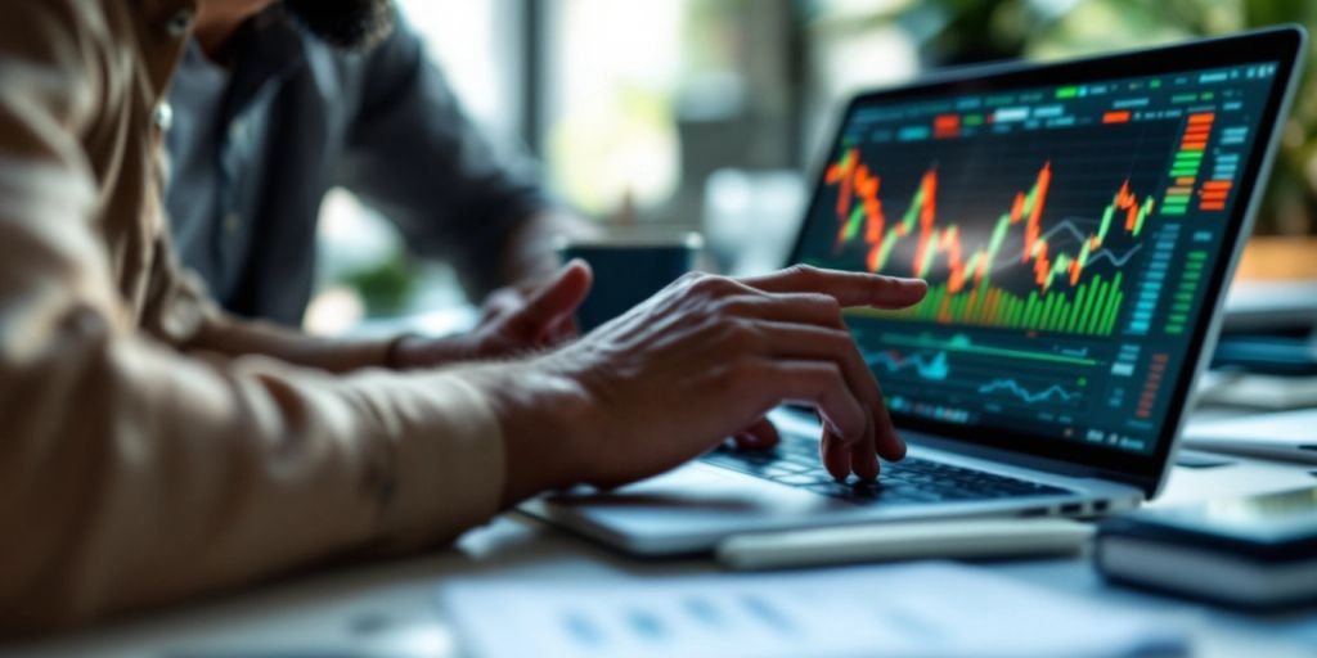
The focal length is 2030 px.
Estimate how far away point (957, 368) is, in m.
1.01
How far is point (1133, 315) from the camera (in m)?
0.91
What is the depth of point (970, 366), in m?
1.00
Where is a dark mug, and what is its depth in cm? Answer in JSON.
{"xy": [628, 270], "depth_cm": 115.1}
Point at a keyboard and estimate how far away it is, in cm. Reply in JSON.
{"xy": [888, 485], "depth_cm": 88.9}
